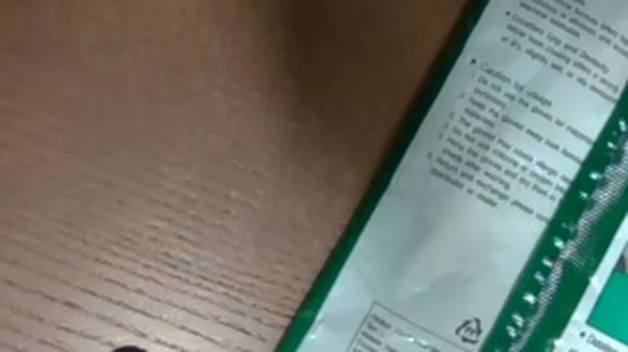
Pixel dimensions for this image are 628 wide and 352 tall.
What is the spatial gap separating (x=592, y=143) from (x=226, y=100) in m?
0.114

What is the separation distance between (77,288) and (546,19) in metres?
0.164

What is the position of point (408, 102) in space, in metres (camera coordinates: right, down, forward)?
(0.030, -0.024, 0.238)

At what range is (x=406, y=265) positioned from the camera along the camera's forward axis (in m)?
0.226

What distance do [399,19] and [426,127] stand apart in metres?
0.037

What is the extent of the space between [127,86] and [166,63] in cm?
1.3

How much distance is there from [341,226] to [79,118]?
8.5 centimetres

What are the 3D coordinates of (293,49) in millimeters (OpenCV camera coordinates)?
(-6, -40, 237)

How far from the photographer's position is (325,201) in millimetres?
240

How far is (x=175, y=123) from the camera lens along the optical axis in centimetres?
23.8

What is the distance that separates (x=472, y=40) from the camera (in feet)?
0.739

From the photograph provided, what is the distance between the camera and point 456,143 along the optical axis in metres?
0.224

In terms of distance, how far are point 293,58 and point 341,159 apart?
3.5cm

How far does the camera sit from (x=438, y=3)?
0.774 ft

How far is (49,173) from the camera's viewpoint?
0.239 m

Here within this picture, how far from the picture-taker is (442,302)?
0.225m

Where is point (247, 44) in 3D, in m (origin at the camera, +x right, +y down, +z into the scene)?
(-0.020, -0.041, 0.237)

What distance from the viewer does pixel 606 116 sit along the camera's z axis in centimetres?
22.1
